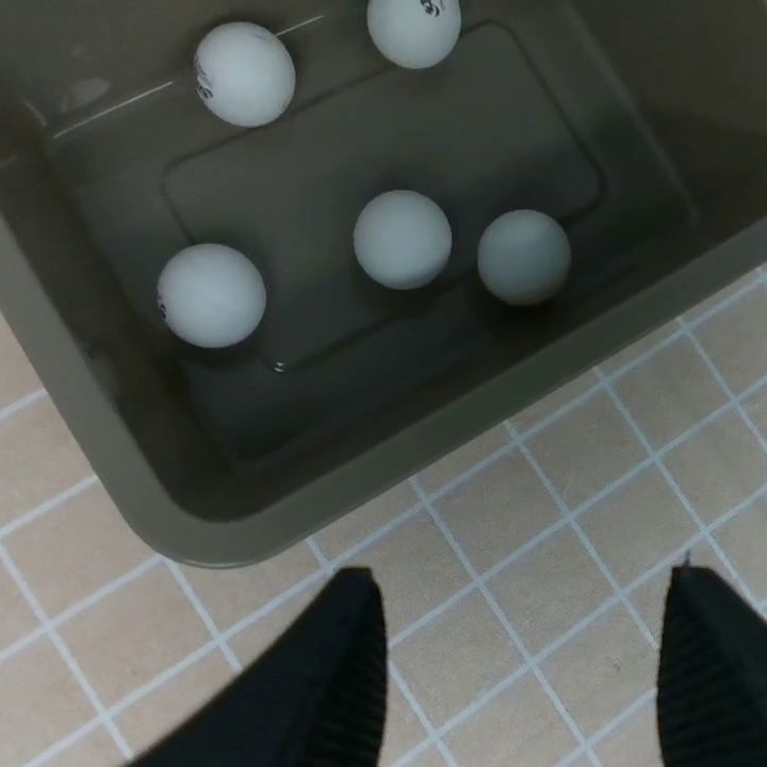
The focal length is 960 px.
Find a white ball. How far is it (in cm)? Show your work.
Pixel: (243, 62)
Endpoints: (196, 75), (294, 75)
Apparent size = 294 − 196 = 98 px
Physical size ≈ 3.9 cm
Depth = focal length × physical size ÷ apparent size = 960 × 3.9 ÷ 98 = 38.2 cm
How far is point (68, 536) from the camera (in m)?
0.37
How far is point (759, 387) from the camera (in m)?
0.44
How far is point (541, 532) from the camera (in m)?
0.41
